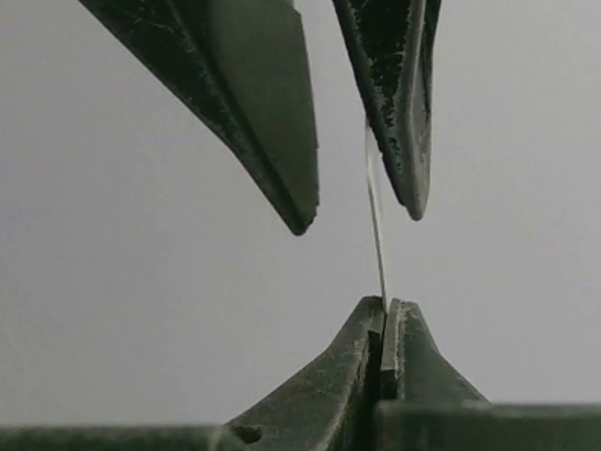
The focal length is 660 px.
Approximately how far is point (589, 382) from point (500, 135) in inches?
10.94

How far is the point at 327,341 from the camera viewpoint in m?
0.68

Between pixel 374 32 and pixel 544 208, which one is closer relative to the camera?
pixel 374 32

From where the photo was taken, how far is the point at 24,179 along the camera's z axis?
0.69 metres

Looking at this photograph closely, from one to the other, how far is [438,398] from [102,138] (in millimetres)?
652

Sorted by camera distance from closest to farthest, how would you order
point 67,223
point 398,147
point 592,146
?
point 398,147
point 592,146
point 67,223

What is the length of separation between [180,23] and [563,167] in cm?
59.0

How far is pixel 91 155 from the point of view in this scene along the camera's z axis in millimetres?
691

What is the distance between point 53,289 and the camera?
0.69m

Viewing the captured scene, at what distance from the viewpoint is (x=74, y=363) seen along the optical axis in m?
0.69

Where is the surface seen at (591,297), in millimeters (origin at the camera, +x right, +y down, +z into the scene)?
(305, 76, 651)

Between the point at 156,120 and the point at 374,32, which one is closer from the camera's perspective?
the point at 374,32

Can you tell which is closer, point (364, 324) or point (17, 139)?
point (364, 324)

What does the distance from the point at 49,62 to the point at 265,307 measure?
321 millimetres

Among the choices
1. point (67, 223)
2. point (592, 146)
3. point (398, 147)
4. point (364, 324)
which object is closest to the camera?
point (364, 324)

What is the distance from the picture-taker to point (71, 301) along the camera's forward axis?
27.20 inches

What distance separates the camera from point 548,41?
0.65 meters

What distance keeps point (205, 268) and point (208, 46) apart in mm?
554

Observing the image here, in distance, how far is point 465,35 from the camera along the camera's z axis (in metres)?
0.65

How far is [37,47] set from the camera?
69.4cm

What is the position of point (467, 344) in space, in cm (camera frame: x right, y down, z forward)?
(17.2, 12.2, 65.8)

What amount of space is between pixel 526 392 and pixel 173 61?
612mm

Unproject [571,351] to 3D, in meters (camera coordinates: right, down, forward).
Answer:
(0.284, 0.133, 0.654)
